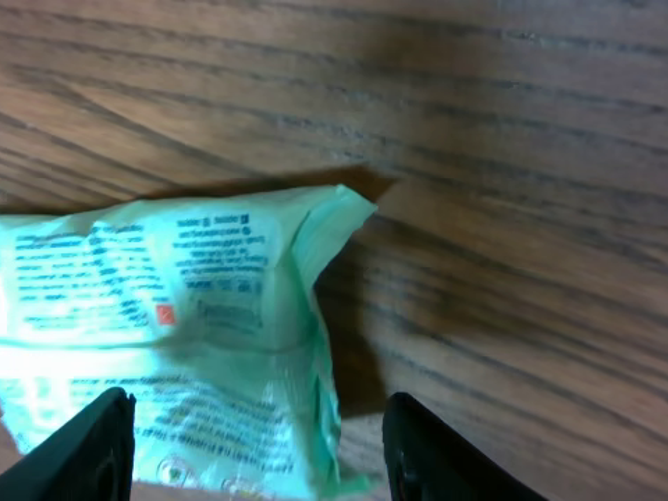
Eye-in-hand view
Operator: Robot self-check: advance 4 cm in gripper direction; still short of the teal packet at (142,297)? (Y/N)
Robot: N
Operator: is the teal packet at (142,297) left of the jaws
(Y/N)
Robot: Y
